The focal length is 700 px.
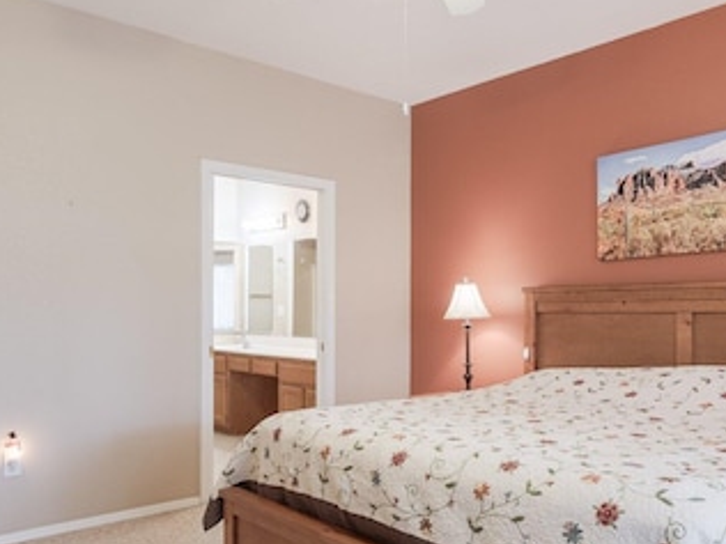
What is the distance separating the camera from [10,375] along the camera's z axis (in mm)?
3409

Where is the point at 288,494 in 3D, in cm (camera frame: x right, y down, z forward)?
(-27, 82, 252)

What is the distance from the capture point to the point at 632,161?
12.3 feet

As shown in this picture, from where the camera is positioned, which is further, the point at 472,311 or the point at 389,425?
the point at 472,311

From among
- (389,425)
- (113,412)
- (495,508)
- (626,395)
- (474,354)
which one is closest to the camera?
(495,508)

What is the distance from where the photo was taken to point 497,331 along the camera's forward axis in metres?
4.49

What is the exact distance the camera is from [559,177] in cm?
416

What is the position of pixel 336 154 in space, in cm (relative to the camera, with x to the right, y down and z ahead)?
(-17, -77, 474)

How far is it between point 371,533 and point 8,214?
2412 millimetres

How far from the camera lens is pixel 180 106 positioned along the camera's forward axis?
13.2 feet

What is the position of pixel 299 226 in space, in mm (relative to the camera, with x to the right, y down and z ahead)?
(-534, -382, 6071)

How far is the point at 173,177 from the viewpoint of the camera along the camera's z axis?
399cm

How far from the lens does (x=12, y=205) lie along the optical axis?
3.45m

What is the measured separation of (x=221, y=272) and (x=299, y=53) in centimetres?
311

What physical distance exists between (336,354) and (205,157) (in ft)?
4.98

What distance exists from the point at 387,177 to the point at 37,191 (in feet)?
7.69

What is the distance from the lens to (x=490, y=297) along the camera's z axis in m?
4.54

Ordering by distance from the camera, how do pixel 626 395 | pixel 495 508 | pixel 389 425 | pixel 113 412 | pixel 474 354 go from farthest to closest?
pixel 474 354 → pixel 113 412 → pixel 626 395 → pixel 389 425 → pixel 495 508

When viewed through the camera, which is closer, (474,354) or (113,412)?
(113,412)

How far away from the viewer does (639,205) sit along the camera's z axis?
12.2ft

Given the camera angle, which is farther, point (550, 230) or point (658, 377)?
point (550, 230)

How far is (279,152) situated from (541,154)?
5.31ft

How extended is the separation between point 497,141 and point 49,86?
260 cm
